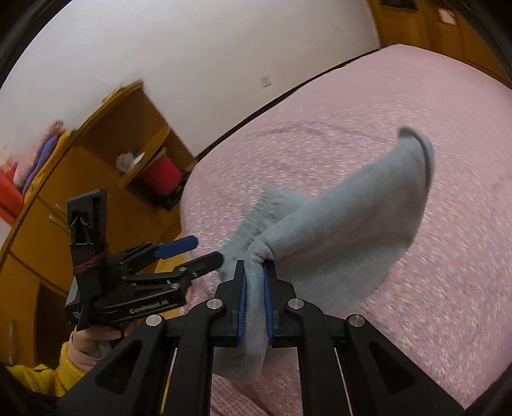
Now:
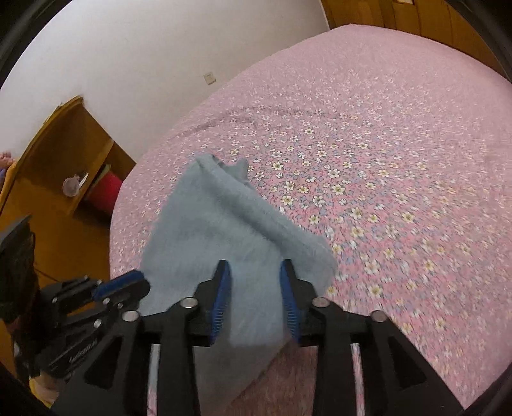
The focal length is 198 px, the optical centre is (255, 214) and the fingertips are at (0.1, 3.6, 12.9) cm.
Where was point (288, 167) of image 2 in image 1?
[351, 174]
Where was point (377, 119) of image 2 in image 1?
[413, 147]
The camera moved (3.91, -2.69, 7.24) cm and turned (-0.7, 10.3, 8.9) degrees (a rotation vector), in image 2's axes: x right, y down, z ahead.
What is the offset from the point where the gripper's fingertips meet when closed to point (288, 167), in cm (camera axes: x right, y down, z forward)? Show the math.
Same point in image 1: (351, 174)
Lens distortion: too large to triangulate
Estimated depth ≈ 17.8 cm
Right of the camera ≈ 3.1 cm
Down from the camera ≈ -4.4 cm
Offset = (right, down, depth) - fingertips = (3.1, -4.4, 17.8) - (0.1, 3.6, 12.9) = (3.0, -8.0, 4.9) cm
Would the fingertips close on that exact spot? no
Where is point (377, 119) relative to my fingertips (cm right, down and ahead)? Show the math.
Same point in image 1: (413, 147)
Lens distortion: too large to triangulate
Estimated depth ≈ 17.4 cm
Right of the camera ≈ 13.9 cm
Down from the camera ≈ -10.8 cm
Offset = (right, down, depth) - fingertips = (13.9, -10.8, 17.4) - (0.1, 3.6, 12.9) = (13.8, -14.4, 4.5) cm
Would the fingertips close on that exact spot? no
